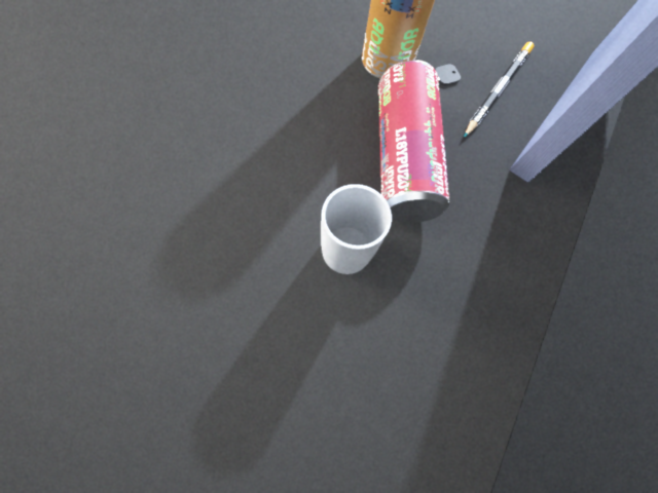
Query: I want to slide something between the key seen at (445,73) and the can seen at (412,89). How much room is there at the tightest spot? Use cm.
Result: 2.1 cm
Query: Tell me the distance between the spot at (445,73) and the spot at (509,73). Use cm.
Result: 6.4 cm
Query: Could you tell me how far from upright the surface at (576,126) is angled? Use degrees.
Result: 0°
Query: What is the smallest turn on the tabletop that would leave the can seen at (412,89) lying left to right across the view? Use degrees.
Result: 89°
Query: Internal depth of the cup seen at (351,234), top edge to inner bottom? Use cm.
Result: 6.8 cm
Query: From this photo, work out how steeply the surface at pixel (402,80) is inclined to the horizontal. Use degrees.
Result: 26°
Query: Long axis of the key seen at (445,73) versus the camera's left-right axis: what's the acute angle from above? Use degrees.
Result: 20°
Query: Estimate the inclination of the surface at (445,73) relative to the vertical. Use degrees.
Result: 90°
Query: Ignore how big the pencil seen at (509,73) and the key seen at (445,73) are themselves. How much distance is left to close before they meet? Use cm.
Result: 3.3 cm
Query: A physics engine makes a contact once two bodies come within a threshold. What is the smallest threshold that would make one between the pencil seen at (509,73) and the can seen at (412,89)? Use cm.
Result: 3.5 cm
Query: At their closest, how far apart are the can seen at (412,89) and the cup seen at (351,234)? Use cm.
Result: 1.8 cm
